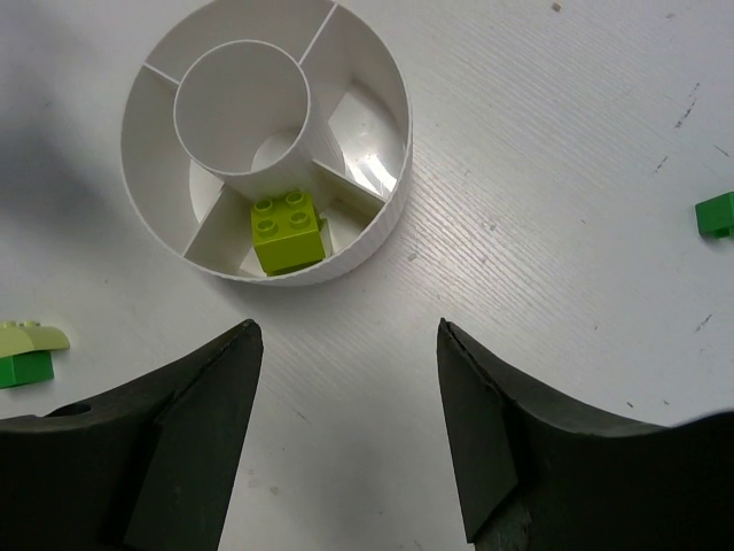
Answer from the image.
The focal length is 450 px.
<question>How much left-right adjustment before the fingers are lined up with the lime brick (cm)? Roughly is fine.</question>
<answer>3 centimetres left</answer>
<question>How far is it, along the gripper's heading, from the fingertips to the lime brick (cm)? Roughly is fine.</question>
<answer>7 centimetres</answer>
